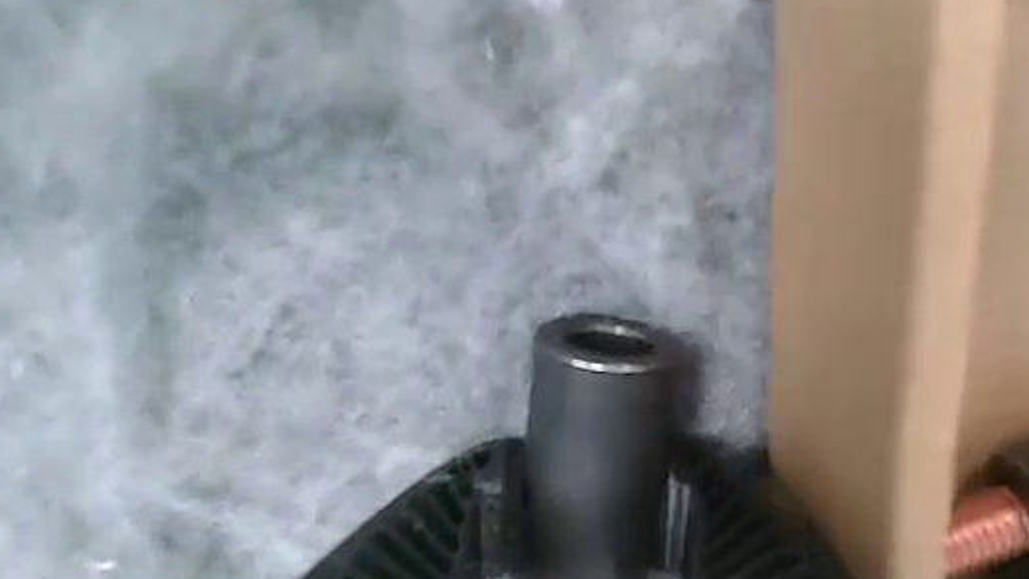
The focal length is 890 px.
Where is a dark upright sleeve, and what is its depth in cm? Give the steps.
Position in the image: (599, 457)
Edges: (527, 456), (667, 478)
Size in the image = sqrt((667 - 527)**2 + (478 - 456)**2) = 142 px
Physical size ~ 1.8 cm
Depth = focal length * physical size / size in the image = 890 * 1.8 / 142 = 11.3 cm
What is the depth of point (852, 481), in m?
0.103
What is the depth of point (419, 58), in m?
0.112
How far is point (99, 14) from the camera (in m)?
0.106
